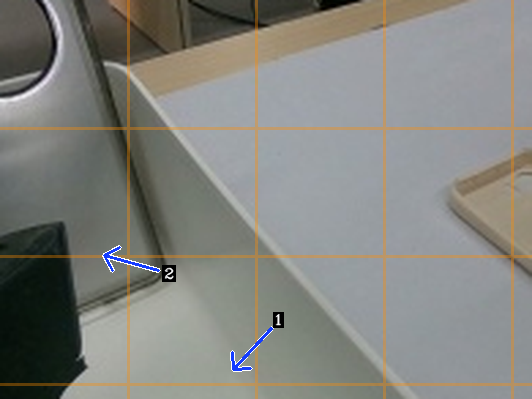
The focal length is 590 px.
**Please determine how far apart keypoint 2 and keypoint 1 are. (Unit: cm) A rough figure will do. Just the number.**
8

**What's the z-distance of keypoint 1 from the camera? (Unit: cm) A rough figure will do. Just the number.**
26

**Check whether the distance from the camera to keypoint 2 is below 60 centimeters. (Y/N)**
Y

